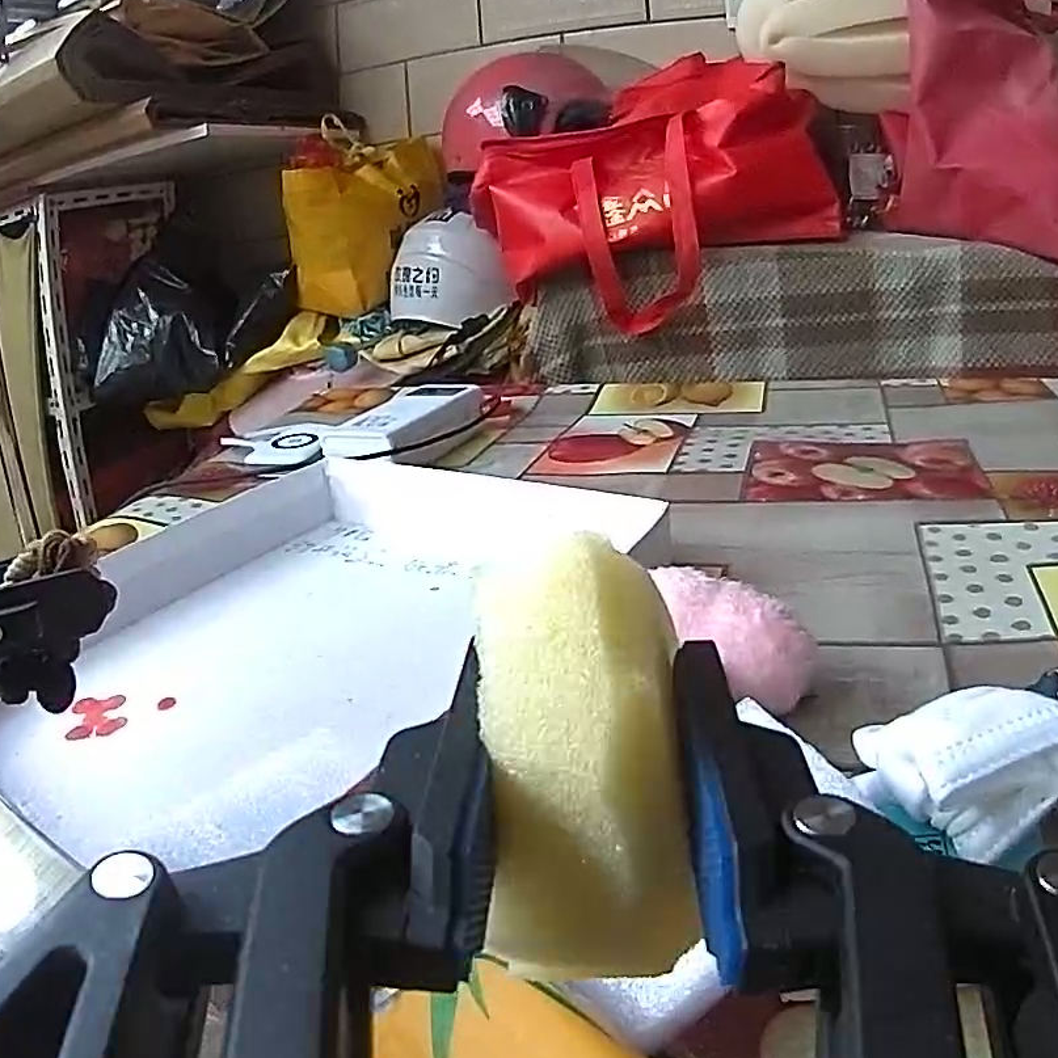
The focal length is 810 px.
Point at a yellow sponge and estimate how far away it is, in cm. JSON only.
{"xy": [574, 632], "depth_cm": 9.9}
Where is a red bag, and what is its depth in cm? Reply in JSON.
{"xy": [705, 135], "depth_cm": 81.0}
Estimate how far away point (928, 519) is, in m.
0.439
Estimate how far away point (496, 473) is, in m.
0.596
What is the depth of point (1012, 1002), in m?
0.056
